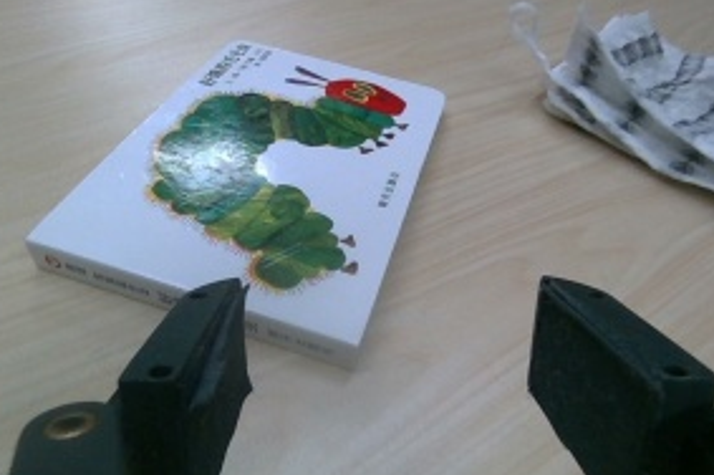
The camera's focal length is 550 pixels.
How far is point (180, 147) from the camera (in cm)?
23.9
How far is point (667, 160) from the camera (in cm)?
28.5
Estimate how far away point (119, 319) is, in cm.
19.7
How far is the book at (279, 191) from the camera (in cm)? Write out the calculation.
Actual span ≈ 12.5 cm
Opposite edges: (122, 141), (398, 230)
Apparent span = √((398 - 122)² + (230 - 141)²) = 290 px
Depth = focal length · actual span / apparent span = 550 · 12.5 / 290 = 23.7 cm
